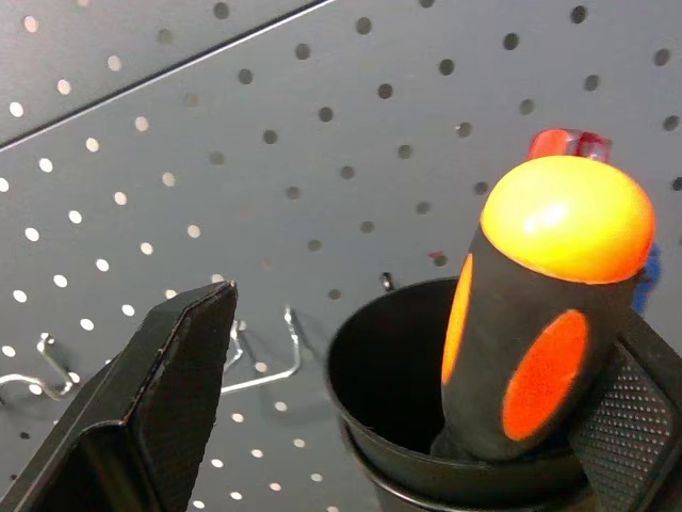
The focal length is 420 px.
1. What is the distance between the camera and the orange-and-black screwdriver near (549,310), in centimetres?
6.8 centimetres
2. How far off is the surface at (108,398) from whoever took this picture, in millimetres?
62 millimetres
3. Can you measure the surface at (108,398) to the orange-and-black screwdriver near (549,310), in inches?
2.8 inches
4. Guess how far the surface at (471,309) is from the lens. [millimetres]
79 millimetres
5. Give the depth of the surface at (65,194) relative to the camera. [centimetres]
20.7 centimetres
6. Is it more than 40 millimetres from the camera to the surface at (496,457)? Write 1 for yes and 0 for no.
1
